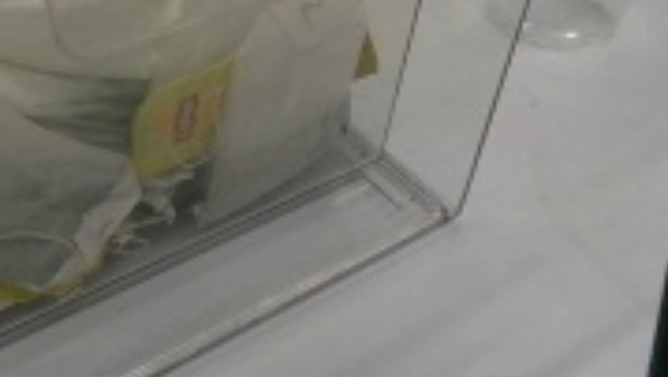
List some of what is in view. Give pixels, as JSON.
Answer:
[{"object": "box", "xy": [69, 87]}]

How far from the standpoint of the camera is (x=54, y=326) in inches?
7.38

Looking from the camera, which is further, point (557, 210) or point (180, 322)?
point (557, 210)

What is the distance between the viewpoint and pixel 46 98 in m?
0.155

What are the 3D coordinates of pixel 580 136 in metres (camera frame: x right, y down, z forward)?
(0.077, -0.016, 0.269)

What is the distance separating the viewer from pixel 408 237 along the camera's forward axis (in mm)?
226

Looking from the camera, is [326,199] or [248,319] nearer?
[248,319]

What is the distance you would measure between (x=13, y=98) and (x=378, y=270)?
105mm

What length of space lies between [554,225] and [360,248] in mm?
58

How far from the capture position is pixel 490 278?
21.9 centimetres

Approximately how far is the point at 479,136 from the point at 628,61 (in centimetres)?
12.0

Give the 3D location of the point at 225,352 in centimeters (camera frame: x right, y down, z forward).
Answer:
(-2.6, 3.9, 19.0)

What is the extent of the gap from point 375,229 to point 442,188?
0.83 inches

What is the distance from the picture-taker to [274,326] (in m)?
0.197

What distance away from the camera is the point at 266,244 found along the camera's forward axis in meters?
0.217

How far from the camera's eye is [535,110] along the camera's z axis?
0.276 meters

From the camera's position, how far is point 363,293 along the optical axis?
20.9 centimetres
